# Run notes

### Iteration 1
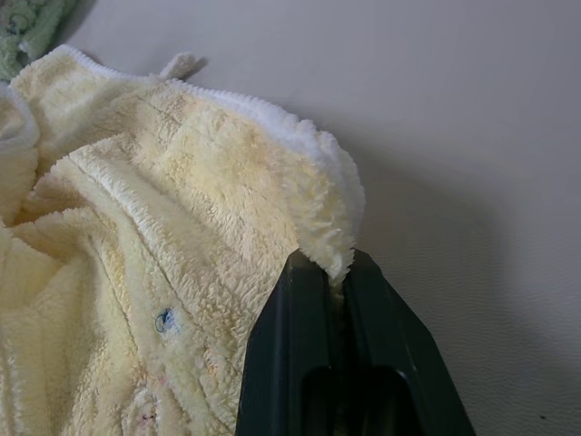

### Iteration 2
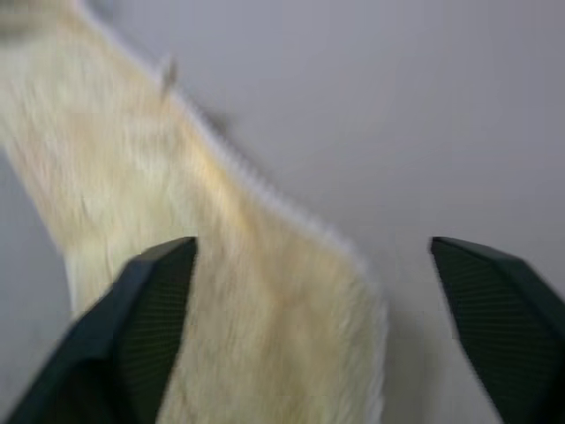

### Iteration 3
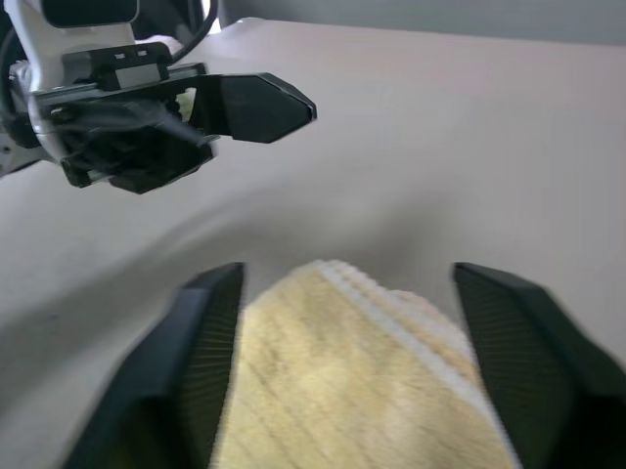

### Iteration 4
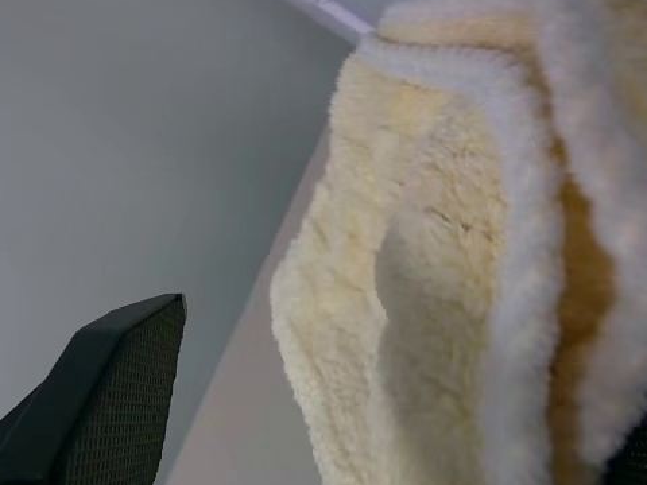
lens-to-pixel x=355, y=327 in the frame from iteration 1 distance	6.5 cm
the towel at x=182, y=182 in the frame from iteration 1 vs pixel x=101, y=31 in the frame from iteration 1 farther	pixel x=101, y=31 in the frame from iteration 1
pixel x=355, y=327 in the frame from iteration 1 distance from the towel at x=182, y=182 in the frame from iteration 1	8.9 cm
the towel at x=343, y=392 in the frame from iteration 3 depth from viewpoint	20.9 cm
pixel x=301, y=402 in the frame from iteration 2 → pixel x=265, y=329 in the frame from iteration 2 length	3.3 cm
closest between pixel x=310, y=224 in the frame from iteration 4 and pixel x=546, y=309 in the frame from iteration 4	pixel x=546, y=309 in the frame from iteration 4
